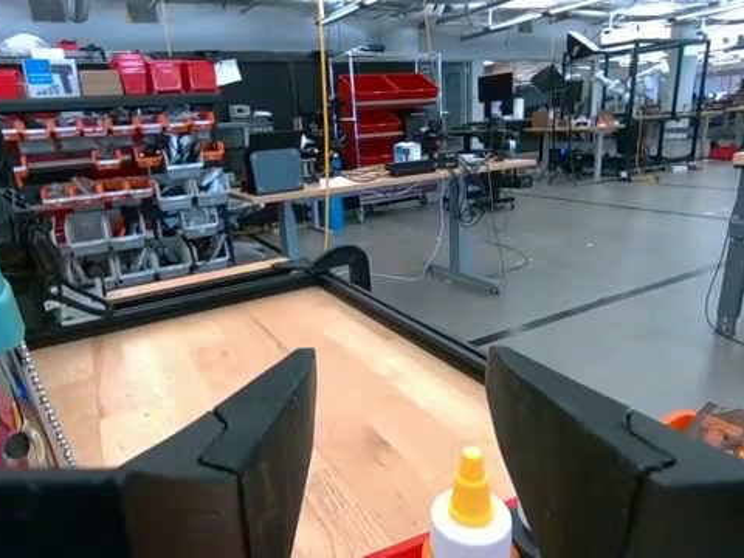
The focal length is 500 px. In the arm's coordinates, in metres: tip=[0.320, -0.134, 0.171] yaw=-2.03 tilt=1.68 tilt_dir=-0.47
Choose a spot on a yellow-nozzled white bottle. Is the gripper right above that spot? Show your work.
Yellow-nozzled white bottle: pixel (470, 513)
Spot straight below the gripper: below the image
Offset right in the image ≈ 0.023 m
Offset up in the image ≈ 0.036 m
Image right, in the arm's axes = (cos(yaw), sin(yaw)) = (cos(-2.03), sin(-2.03)) = (-0.443, -0.896)
Image up, in the arm's axes = (-sin(yaw), cos(yaw)) = (0.896, -0.443)
Move = offset right × image right + offset up × image up = 0.023 × (-0.443, -0.896) + 0.036 × (0.896, -0.443) = (0.022, -0.037) m
New position = tip + move = (0.320, -0.134) + (0.022, -0.037) = (0.342, -0.171) m
Distance to move = √(0.022² + (-0.037)²) = 0.043 m
Lined up (within 0.02 m)? 0.043 ≥ 0.02, so no
